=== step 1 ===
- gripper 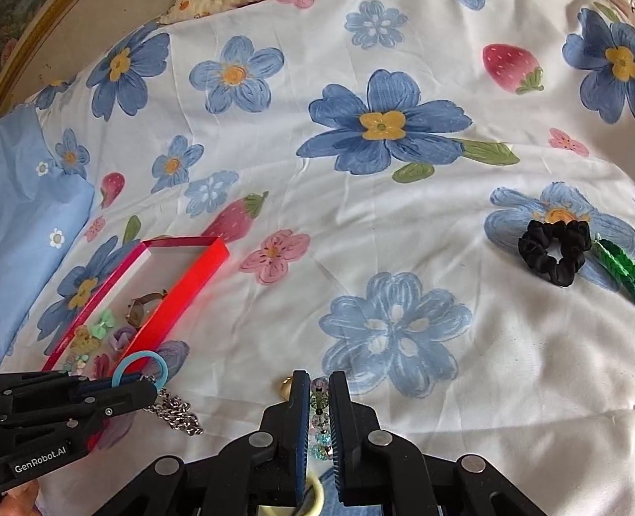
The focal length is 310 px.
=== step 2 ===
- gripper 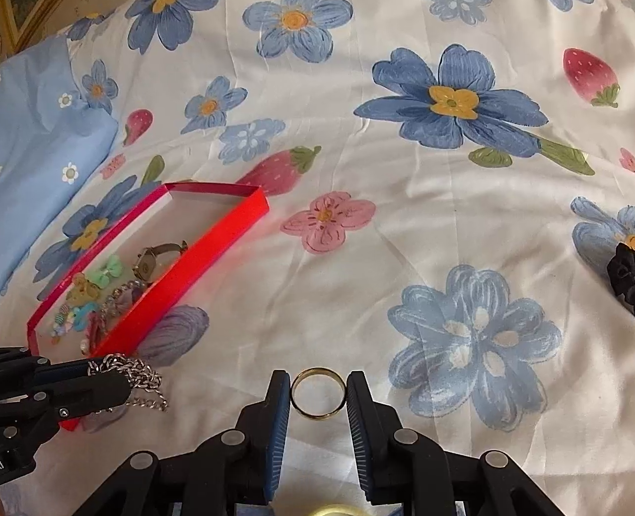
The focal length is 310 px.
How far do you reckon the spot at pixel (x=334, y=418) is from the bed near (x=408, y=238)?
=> About 142 millimetres, straight-line.
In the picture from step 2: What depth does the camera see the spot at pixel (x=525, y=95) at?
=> Approximately 352 millimetres.
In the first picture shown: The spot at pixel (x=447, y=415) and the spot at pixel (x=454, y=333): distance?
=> About 61 millimetres apart.
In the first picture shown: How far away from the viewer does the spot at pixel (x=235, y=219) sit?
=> 418 millimetres or so.
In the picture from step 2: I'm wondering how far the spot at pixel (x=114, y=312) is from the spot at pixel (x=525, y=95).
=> I get 618 millimetres.
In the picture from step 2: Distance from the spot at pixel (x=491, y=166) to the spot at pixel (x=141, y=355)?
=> Roughly 370 millimetres in a straight line.
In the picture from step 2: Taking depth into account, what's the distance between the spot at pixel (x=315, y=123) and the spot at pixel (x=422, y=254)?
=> Roughly 297 millimetres.
